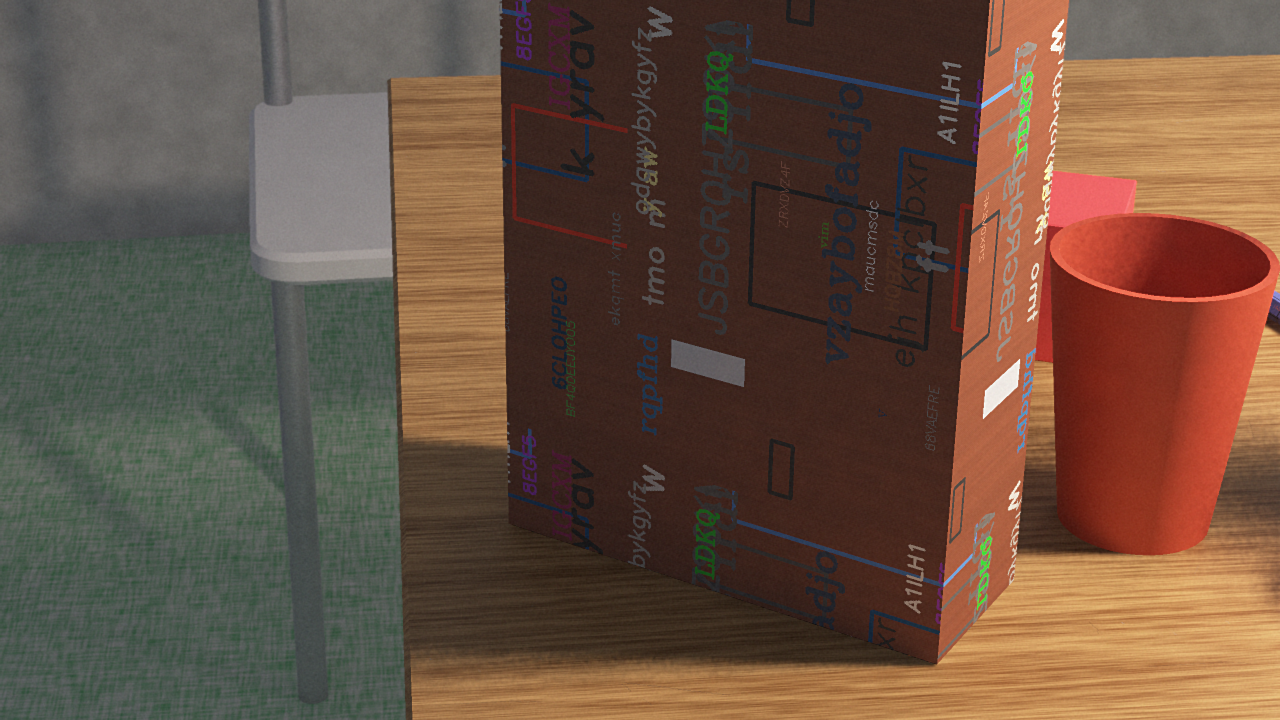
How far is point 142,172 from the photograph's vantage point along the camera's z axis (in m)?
3.10

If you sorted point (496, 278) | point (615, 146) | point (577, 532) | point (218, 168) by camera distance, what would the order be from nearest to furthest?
point (615, 146) → point (577, 532) → point (496, 278) → point (218, 168)

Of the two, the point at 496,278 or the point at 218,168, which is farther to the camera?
the point at 218,168

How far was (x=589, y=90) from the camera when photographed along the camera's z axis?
2.224ft

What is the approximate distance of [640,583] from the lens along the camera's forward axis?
0.73 meters

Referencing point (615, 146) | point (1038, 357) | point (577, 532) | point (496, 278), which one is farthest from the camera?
point (496, 278)

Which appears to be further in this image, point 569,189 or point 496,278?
point 496,278

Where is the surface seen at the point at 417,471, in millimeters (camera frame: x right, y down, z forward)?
(-78, 39, 796)

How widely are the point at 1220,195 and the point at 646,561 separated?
0.43m

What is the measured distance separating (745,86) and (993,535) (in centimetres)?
16.5

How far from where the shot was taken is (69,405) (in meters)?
2.68

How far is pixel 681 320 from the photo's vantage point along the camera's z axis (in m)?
0.69

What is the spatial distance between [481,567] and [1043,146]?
22.7cm

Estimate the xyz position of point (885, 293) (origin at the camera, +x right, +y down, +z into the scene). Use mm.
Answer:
(70, -19, 648)

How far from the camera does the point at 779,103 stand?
2.112ft

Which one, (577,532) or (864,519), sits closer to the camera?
(864,519)

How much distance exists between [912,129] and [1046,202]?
6.9 cm

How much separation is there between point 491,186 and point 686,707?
42.6cm

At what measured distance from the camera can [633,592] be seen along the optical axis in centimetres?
72.5

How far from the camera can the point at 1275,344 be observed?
0.90m

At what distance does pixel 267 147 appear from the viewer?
216.1cm

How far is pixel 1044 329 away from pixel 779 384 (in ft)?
0.74

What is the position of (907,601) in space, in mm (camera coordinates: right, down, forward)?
(81, 73, 685)
